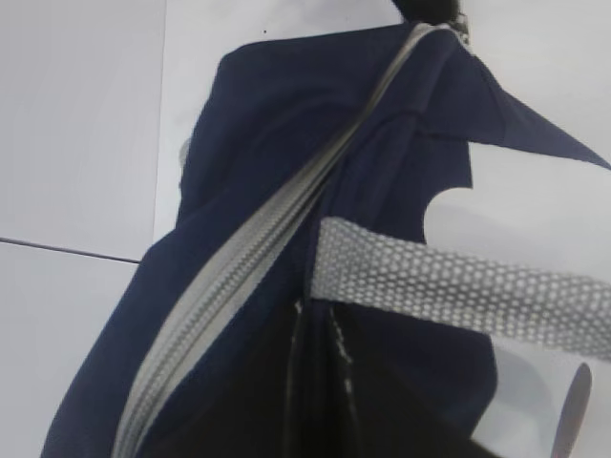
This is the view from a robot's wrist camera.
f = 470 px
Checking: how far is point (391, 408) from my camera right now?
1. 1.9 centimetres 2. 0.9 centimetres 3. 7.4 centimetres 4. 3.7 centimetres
3
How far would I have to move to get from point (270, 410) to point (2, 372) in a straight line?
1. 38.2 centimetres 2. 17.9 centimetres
1
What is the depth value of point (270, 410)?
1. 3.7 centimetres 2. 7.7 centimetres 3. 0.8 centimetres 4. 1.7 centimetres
2
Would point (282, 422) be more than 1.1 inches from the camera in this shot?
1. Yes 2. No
1
